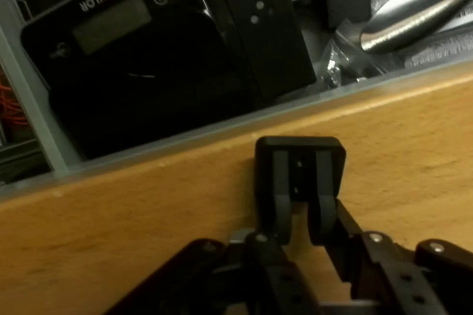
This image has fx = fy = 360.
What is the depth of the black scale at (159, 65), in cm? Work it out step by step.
True span ≈ 20.1 cm
Opposite edges: (49, 88), (293, 15)
Apparent span = √((293 - 49)² + (88 - 15)²) = 255 px
Distance from the camera = focal length · true span / apparent span = 360 · 20.1 / 255 = 28.4 cm
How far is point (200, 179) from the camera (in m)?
0.191
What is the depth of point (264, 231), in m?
0.138
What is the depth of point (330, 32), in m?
0.277
